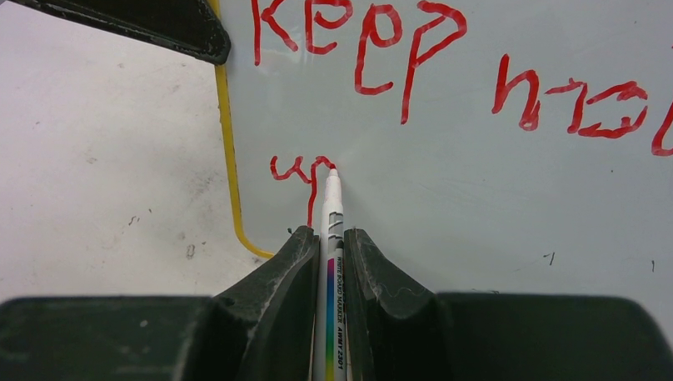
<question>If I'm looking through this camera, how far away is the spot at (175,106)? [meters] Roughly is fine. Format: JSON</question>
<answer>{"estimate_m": 0.35}</answer>
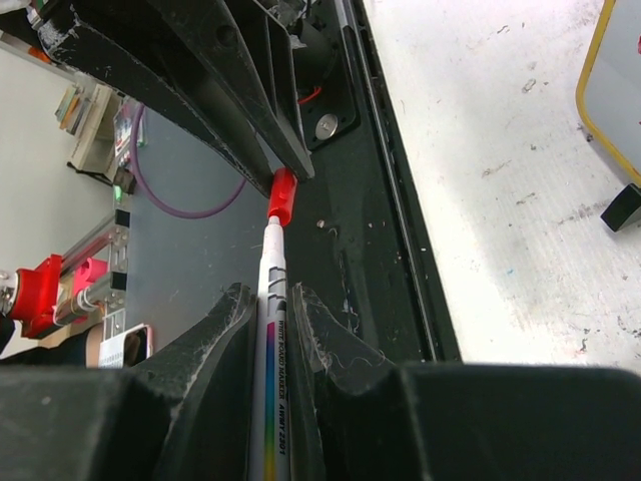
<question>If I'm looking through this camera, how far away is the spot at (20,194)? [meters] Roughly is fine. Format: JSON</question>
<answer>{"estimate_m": 2.13}</answer>
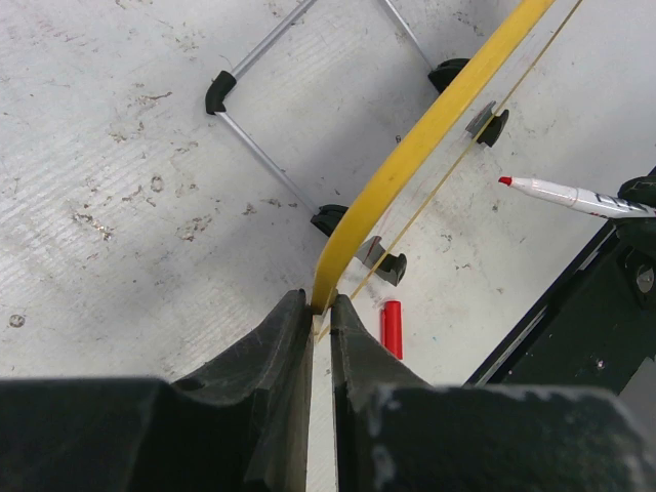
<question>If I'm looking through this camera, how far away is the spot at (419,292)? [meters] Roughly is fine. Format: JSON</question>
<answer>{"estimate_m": 0.33}</answer>
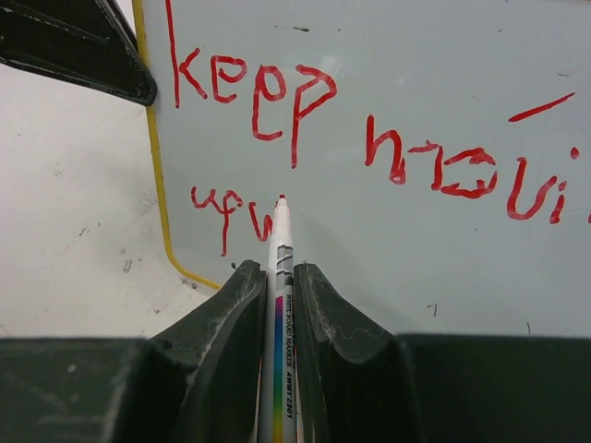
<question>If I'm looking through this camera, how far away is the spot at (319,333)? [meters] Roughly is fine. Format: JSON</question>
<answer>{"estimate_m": 0.08}</answer>
